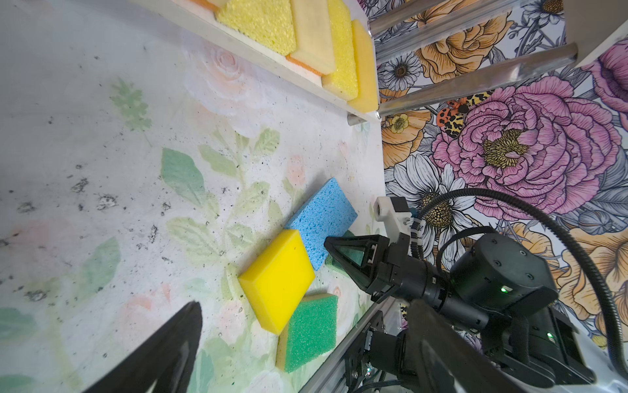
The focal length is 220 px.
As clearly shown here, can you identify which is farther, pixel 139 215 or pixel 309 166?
pixel 309 166

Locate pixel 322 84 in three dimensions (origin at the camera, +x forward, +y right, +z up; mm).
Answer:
(270, 18, 121)

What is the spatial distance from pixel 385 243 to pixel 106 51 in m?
0.327

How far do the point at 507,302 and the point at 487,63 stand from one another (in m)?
0.677

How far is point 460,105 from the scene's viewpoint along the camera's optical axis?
653 mm

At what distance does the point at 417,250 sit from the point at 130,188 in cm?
33.1

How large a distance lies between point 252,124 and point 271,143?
0.111ft

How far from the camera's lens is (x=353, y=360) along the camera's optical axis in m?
0.400

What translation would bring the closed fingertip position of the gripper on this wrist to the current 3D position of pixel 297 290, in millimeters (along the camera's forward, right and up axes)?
(168, -12, -62)

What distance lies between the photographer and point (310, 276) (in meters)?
0.287

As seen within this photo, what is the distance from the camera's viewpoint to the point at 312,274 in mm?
290

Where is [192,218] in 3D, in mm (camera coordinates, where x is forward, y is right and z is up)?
(196, -102, -23)

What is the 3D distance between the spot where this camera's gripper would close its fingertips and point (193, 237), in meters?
0.142

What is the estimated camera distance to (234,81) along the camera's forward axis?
9.62 inches

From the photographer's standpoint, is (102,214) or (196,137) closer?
(102,214)

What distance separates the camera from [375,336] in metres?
0.450

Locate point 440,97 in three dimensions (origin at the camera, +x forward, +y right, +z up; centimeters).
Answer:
(38.4, 23.2, 15.1)

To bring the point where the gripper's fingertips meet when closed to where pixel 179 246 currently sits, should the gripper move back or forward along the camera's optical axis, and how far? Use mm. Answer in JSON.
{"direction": "forward", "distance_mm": 89}

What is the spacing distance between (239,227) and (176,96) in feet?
0.418

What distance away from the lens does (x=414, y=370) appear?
378mm

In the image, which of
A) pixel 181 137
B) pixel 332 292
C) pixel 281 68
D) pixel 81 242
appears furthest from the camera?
pixel 332 292

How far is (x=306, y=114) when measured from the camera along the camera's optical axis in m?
0.357

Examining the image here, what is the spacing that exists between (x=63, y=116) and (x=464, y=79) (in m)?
0.482

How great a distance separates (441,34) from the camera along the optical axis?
68.0 cm

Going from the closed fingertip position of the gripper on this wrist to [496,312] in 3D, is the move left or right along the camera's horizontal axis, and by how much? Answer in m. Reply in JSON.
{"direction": "right", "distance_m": 0.201}

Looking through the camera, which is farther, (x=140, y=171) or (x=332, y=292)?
(x=332, y=292)

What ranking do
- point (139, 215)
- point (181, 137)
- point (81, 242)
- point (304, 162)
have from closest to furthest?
point (81, 242) → point (139, 215) → point (181, 137) → point (304, 162)
